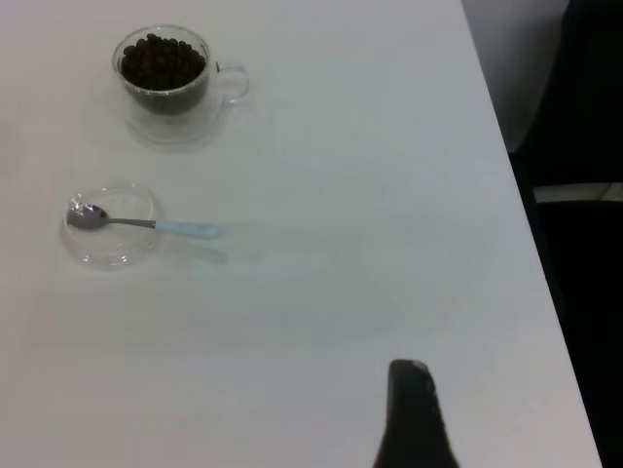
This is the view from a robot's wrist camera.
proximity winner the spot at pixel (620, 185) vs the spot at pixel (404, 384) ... the spot at pixel (404, 384)
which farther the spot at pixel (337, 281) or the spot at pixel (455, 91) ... the spot at pixel (455, 91)
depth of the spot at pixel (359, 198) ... 22.2 inches
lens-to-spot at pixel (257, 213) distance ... 21.7 inches
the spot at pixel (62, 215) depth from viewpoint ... 21.1 inches
